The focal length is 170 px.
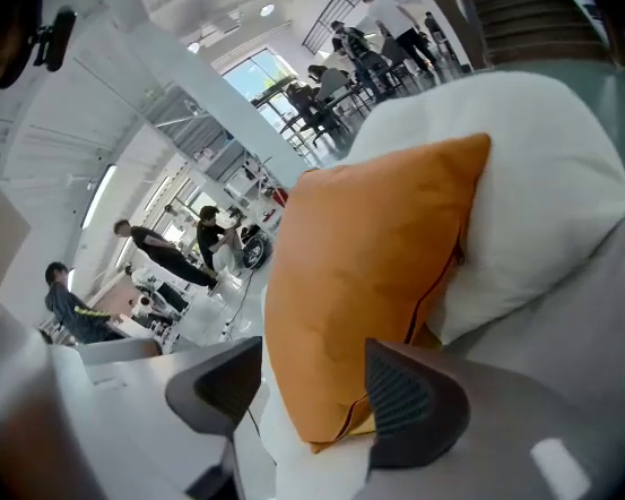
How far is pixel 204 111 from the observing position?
3.752ft

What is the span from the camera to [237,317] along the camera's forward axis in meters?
1.321

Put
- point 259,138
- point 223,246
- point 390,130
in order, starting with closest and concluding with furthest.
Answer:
point 390,130 → point 259,138 → point 223,246

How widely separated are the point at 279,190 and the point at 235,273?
119.2cm

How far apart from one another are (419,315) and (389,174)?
0.138 m

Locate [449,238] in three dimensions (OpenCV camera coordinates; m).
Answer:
(0.113, -0.011, 0.118)

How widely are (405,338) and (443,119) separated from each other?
0.242 metres

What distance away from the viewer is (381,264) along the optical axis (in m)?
0.144

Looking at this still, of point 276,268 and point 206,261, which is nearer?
point 276,268

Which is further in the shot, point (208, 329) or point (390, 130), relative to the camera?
point (208, 329)

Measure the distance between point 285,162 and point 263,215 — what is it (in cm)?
80.6

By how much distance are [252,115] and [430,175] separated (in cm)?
152.2

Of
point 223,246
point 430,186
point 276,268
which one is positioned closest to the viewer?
point 430,186

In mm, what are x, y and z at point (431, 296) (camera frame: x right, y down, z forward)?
(115, 45, 142)

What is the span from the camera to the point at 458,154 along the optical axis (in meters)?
0.101

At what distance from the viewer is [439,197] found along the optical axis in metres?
0.115

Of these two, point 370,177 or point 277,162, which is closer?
point 370,177

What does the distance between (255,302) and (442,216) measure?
1.354m

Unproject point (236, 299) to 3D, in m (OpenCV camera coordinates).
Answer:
(-0.757, 0.488, 1.579)

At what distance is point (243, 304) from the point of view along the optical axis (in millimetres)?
1402

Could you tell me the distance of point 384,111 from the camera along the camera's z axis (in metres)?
0.232

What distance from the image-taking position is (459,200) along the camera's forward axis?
110mm

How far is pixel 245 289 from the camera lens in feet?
5.200
